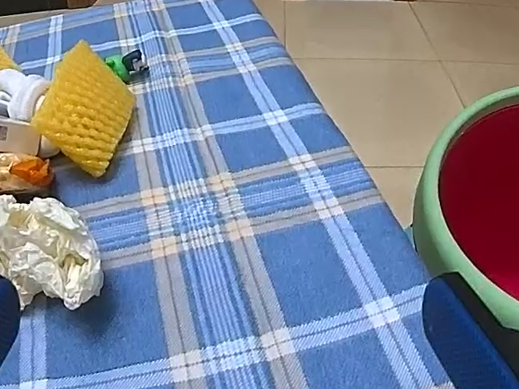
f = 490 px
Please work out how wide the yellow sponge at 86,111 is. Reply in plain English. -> For the yellow sponge at 86,111, the width is 5.2 cm.
